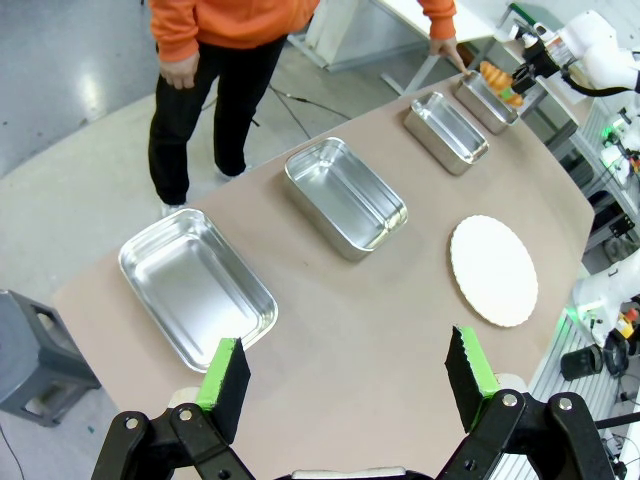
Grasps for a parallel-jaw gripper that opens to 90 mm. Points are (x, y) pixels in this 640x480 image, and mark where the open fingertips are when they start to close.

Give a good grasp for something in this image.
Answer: [[207, 263], [237, 243]]

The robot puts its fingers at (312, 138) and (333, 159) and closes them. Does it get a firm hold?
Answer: No

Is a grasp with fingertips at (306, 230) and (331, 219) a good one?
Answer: Yes

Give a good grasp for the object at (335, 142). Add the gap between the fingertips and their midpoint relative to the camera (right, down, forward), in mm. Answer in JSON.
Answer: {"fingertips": [[288, 153], [310, 175]], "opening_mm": 52, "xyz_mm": [-33, -129, 570]}

